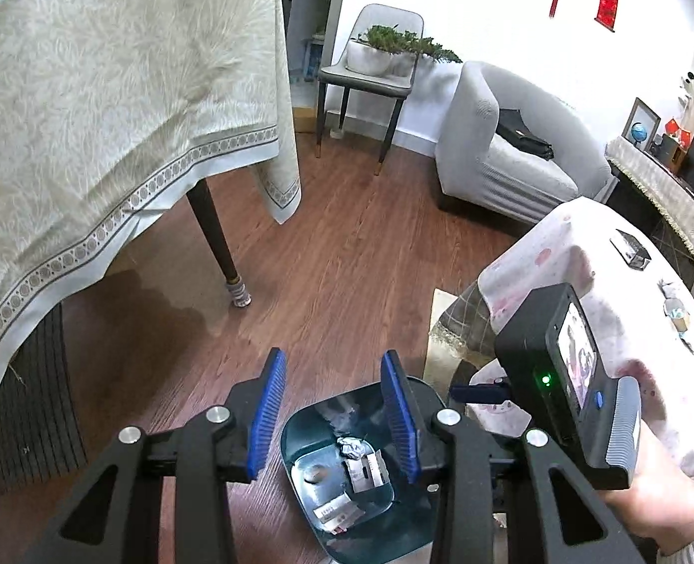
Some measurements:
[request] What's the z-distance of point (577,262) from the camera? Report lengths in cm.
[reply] 27.1
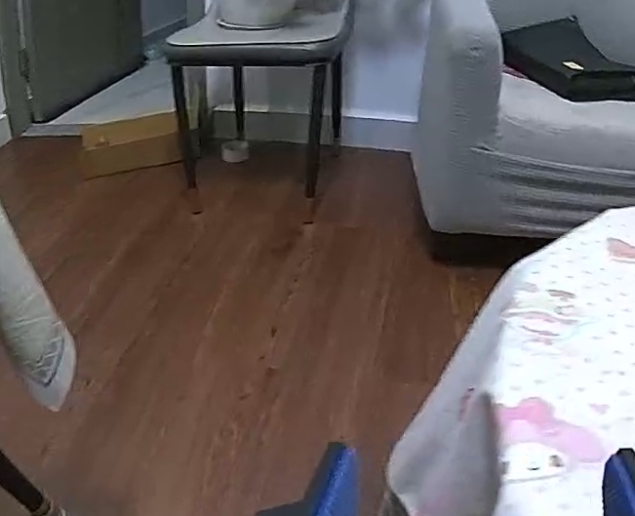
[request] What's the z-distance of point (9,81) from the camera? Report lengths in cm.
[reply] 199.1
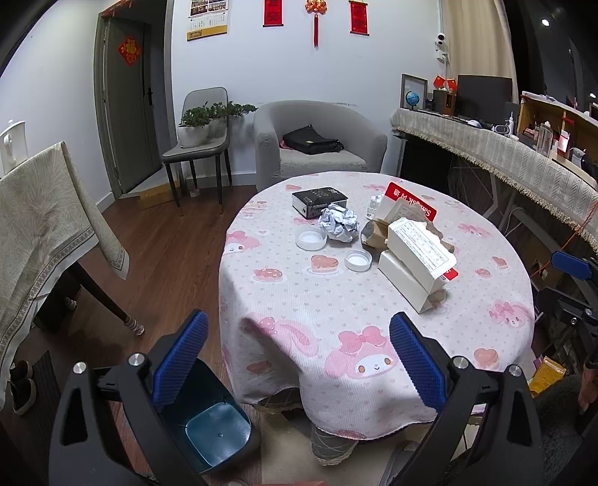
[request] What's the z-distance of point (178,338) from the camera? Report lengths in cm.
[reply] 7.9
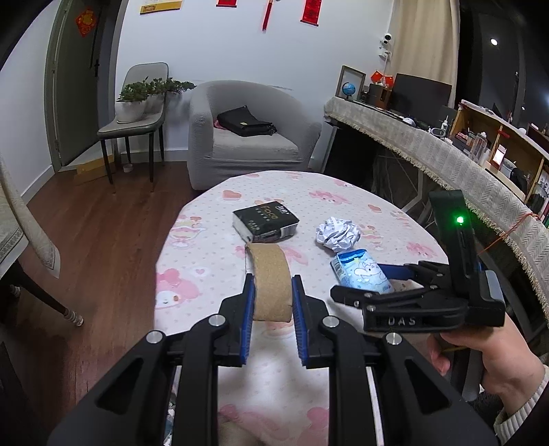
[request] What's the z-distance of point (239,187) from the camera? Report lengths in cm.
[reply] 35.4
